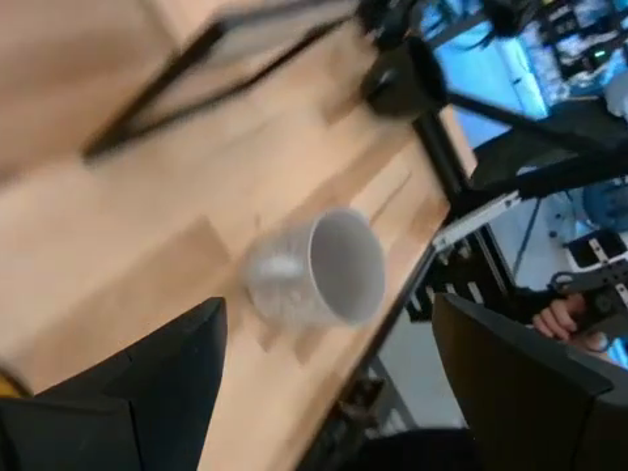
Work out how far the spot at (83, 234) is from the camera's viewpoint.
=> 29.5 cm.
Tell me the distance from the viewpoint to the spot at (100, 55).
=> 33.2 cm.
Distance of the spot at (47, 131) from the lens?
=> 29.0 cm.
hey which is further back, the spot at (262, 283) or the spot at (427, 195)
=> The spot at (427, 195).
Compute the depth of the spot at (136, 267) in camera coordinates.
=> 32.0 cm.
